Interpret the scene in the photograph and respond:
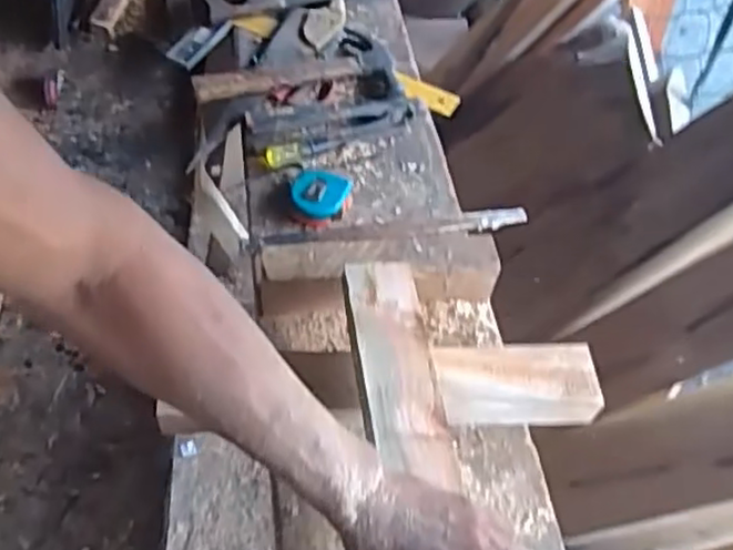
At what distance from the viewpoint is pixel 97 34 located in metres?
1.14

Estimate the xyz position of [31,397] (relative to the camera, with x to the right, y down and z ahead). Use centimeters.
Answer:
(-36.6, 13.1, 81.7)

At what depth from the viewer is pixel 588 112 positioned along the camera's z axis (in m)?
1.45

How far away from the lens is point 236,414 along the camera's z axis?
48.4cm

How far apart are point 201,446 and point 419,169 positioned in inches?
31.92

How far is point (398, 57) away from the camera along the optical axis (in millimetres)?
1105

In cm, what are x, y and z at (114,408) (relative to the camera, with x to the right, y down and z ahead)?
(-27.6, 14.2, 82.4)

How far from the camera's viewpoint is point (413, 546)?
0.56 m

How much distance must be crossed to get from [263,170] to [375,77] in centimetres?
22.0

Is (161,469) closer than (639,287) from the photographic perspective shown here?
Yes

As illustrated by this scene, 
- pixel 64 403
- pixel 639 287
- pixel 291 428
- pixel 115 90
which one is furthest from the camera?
pixel 639 287

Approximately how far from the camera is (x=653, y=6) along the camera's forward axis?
5.197 ft

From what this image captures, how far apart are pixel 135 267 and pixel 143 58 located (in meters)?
0.81

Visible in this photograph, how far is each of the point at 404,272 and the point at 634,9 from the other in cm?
113.5

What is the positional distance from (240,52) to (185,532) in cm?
87.8

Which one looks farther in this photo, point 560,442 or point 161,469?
point 560,442

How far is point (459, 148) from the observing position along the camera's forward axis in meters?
1.62

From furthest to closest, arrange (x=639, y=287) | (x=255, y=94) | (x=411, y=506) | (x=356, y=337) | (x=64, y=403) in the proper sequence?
(x=639, y=287)
(x=255, y=94)
(x=64, y=403)
(x=356, y=337)
(x=411, y=506)

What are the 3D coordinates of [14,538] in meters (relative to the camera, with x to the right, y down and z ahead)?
(-0.340, 0.250, 0.734)

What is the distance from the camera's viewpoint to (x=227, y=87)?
38.35 inches

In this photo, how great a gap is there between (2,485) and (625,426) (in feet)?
2.96

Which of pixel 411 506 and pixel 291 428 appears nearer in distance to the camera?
pixel 291 428

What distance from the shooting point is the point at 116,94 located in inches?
42.26
